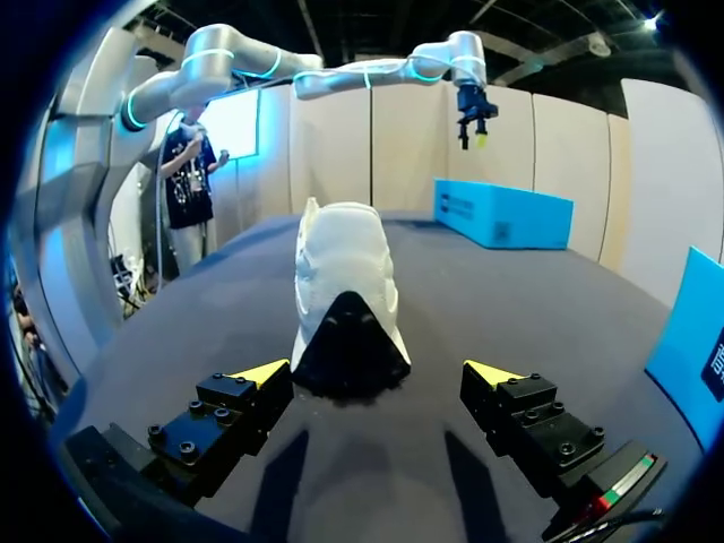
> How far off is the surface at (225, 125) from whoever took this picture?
Around 1.40m
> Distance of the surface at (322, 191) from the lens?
Around 1.76m
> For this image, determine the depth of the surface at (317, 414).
Around 0.14m
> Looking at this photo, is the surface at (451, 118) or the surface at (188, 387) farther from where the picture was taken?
The surface at (451, 118)
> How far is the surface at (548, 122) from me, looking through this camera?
Around 1.32m
